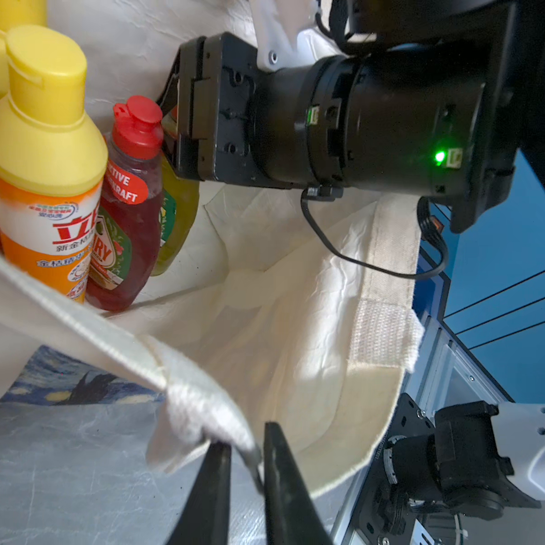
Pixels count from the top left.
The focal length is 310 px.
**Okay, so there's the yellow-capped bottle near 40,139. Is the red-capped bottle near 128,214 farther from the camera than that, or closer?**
Farther.

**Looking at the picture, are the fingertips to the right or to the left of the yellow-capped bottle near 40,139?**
Right.

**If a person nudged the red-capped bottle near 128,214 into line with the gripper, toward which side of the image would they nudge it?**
Right.

